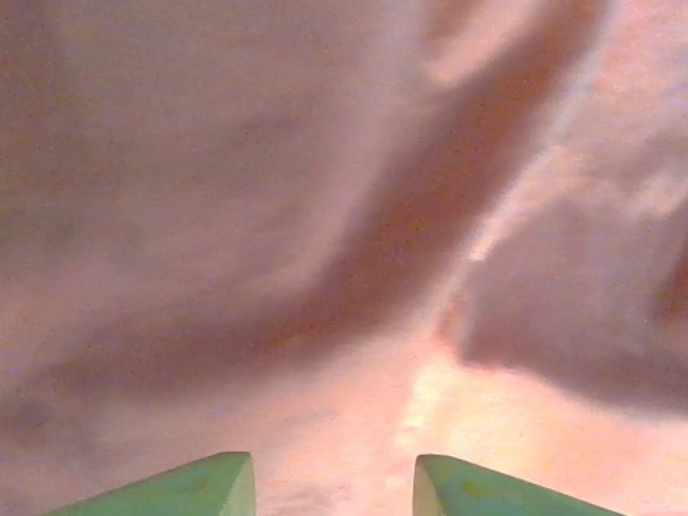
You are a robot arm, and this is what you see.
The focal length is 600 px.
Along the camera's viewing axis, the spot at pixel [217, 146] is 15 centimeters out.
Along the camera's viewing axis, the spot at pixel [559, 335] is 23 centimeters out.
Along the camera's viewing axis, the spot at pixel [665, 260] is 26 centimeters out.
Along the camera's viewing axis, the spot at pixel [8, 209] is 12 centimeters out.
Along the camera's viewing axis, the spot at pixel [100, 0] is 13 centimeters out.
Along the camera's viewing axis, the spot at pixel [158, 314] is 15 centimeters out.
